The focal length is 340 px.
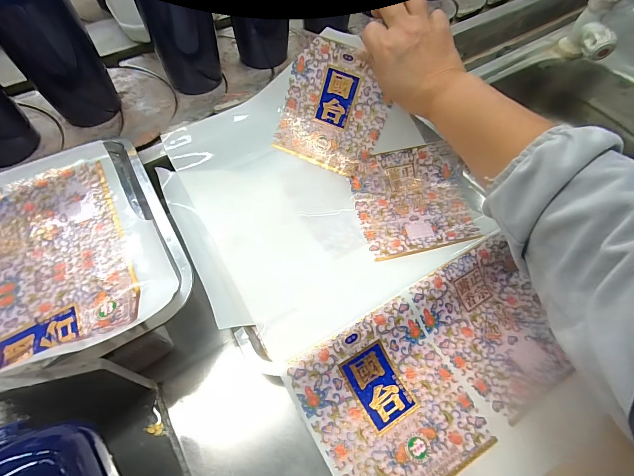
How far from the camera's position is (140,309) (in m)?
0.279

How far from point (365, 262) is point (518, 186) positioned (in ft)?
0.541

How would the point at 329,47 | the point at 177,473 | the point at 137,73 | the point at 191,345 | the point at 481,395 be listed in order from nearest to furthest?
the point at 177,473 < the point at 481,395 < the point at 191,345 < the point at 329,47 < the point at 137,73

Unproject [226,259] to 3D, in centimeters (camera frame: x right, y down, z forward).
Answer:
(-9.6, 2.2, 35.9)

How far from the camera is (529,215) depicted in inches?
9.96

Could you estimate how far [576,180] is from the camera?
0.765 ft

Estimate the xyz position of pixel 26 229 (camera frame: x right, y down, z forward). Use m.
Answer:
(-0.296, -0.009, 0.346)

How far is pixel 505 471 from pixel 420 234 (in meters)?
0.226

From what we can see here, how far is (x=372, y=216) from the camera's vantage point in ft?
1.330

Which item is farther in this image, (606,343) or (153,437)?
(153,437)

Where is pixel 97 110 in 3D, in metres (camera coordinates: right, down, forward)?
(-0.288, -0.167, 0.446)

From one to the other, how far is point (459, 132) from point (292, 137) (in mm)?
214

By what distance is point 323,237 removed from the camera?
389mm

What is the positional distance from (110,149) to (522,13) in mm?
741

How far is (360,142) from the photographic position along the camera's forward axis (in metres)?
0.430

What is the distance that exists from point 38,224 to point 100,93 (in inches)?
7.77

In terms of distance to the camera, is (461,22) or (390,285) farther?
(461,22)

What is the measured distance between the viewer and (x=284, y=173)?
0.430 meters

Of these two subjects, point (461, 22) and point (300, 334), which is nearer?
point (300, 334)

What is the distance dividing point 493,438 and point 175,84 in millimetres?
561

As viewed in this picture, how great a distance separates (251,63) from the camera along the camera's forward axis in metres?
0.521

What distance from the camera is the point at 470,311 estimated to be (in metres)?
0.343

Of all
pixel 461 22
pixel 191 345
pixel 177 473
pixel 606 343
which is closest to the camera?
pixel 606 343
